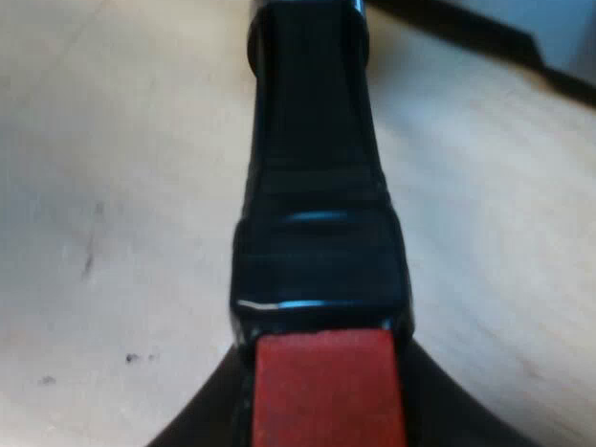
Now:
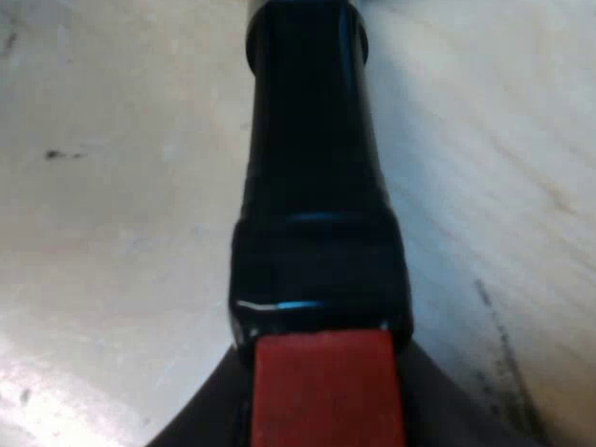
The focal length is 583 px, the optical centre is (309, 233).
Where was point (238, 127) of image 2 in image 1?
hidden
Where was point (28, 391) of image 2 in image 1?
out of view
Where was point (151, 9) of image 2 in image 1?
[192, 228]
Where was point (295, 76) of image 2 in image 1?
moved
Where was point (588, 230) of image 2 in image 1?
[551, 389]
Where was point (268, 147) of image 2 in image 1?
on the gripper
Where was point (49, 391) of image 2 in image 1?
out of view
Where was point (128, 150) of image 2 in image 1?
[185, 351]
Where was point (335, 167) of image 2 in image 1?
moved
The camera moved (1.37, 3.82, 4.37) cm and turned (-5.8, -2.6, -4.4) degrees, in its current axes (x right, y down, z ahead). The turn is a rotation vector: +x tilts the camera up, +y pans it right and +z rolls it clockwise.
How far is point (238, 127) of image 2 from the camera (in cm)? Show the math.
Match in image 1: hidden, so can't triangulate
Depth by eye ~ 15.8 cm
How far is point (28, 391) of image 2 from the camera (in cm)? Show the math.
Match in image 1: out of view, so can't triangulate
Depth by eye ~ 13.8 cm
